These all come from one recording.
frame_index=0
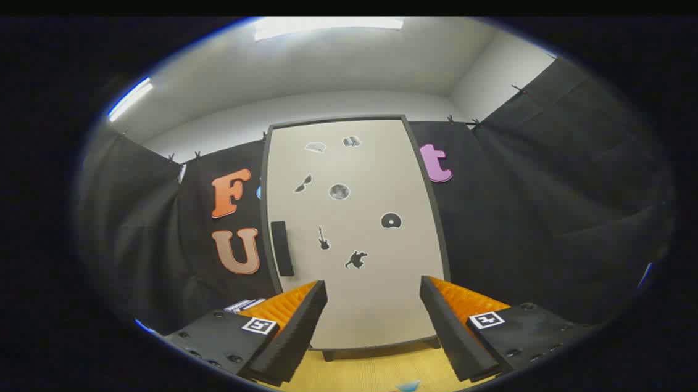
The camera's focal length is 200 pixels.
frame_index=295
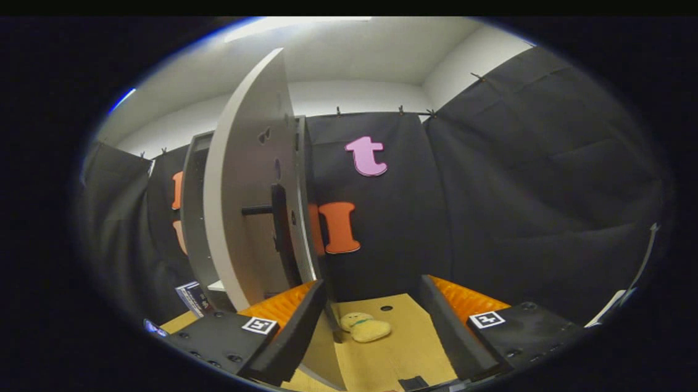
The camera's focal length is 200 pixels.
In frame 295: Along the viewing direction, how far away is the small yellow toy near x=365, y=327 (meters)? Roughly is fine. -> 0.56 m
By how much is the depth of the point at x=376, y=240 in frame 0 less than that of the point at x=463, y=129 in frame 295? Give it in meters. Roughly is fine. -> 0.59 m
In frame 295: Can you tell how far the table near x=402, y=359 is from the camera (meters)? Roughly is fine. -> 0.37 m
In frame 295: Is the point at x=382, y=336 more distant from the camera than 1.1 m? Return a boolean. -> false
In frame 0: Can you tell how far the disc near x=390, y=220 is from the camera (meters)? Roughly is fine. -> 0.42 m
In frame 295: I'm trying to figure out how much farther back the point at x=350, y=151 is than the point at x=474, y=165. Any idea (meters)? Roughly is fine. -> 0.21 m
